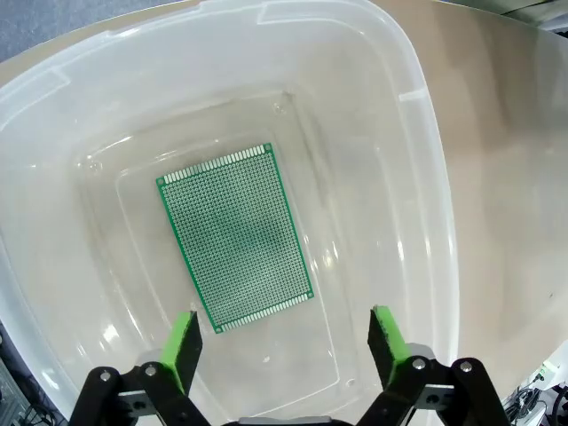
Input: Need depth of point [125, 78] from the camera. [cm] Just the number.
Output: 13.5
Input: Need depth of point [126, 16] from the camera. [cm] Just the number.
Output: 16.7
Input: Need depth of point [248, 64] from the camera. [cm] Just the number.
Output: 18.4
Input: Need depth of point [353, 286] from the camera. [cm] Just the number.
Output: 25.2
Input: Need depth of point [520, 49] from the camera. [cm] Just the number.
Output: 26.8
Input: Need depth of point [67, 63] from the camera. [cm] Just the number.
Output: 9.2
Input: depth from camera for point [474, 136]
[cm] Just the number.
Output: 26.3
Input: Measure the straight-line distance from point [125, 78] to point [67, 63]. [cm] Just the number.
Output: 4.4
